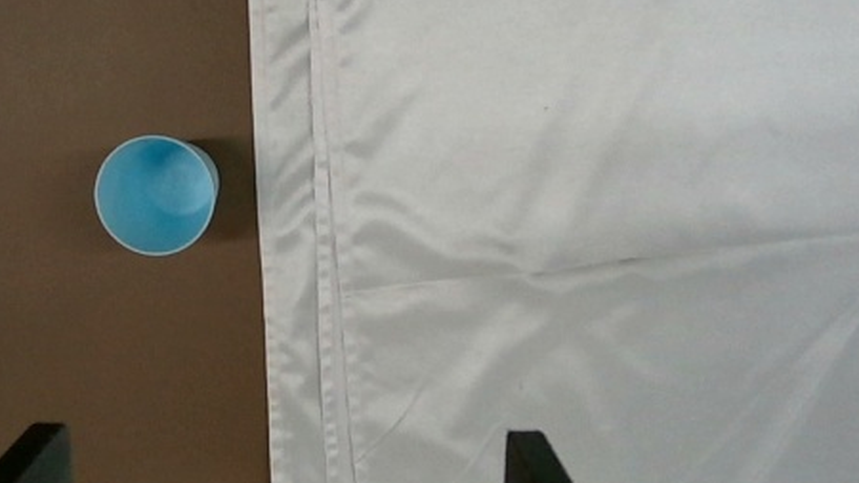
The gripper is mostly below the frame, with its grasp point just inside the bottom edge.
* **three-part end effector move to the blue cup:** left by 12.2 cm, then up by 2.8 cm, then forward by 39.0 cm
